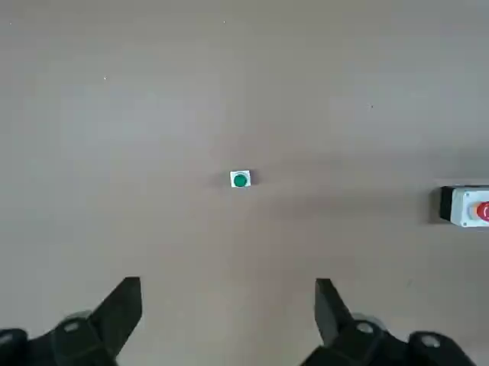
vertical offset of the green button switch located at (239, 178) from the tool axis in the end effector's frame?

Shift 1.5 centimetres up to line up.

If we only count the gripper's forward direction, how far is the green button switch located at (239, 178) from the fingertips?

That'd be 40.8 centimetres.

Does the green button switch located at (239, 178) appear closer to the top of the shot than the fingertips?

Yes.

